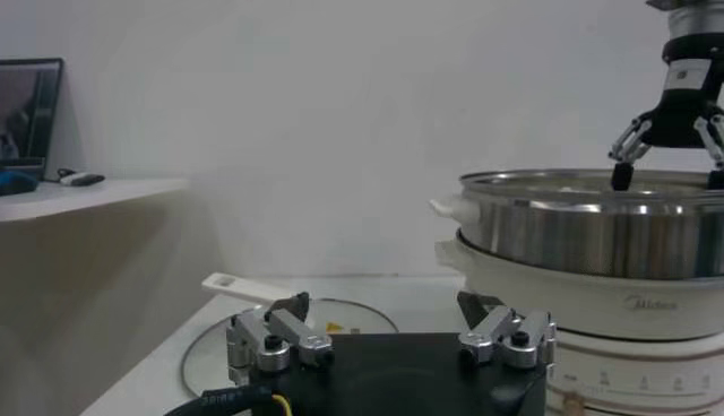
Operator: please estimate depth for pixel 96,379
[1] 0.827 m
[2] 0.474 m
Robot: [1]
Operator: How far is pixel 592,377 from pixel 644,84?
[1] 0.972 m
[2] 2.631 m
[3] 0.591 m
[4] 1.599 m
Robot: [3]
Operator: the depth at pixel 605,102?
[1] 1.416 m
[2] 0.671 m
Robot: [2]
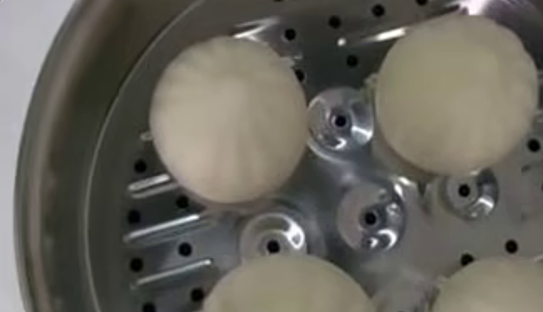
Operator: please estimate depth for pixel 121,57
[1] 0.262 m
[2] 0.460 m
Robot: [1]
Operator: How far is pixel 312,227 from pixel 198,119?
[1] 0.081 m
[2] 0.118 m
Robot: [1]
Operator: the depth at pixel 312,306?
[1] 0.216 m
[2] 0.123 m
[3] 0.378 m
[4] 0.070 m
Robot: [1]
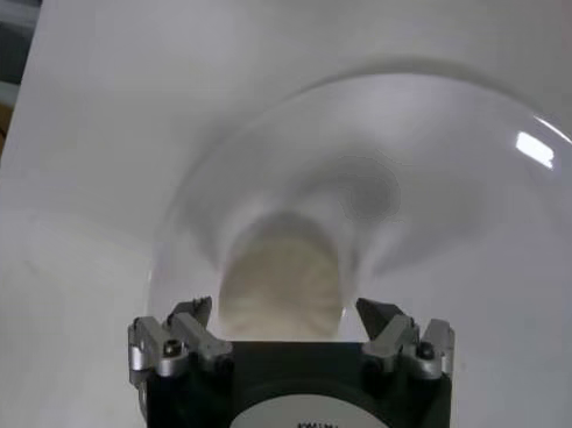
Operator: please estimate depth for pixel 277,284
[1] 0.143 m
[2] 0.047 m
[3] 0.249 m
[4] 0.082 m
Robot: [3]
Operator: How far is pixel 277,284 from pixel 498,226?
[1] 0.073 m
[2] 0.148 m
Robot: [2]
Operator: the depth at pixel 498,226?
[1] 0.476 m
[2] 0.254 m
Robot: [2]
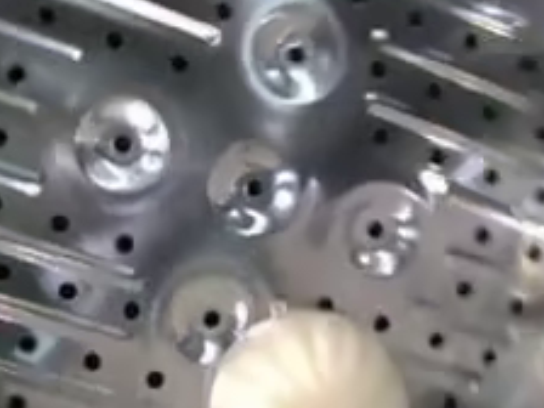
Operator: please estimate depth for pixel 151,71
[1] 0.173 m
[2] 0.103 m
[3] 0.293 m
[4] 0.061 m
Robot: [3]
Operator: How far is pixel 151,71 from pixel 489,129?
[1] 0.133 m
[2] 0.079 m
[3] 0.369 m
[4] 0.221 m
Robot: [1]
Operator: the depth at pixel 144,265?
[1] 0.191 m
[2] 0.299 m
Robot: [2]
